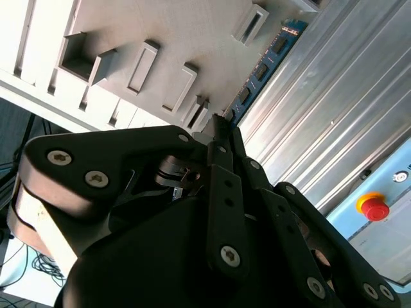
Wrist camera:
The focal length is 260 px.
The Euclidean distance from the red stop button located at (x=374, y=206) to the ram located at (x=261, y=69) measures 10.4 inches.
In the comparison between the red stop button located at (x=374, y=206) and the ram located at (x=261, y=69), the closer to the camera is the ram.
A gripper closing on the red stop button located at (x=374, y=206) needs an opening of about 1.3 inches.
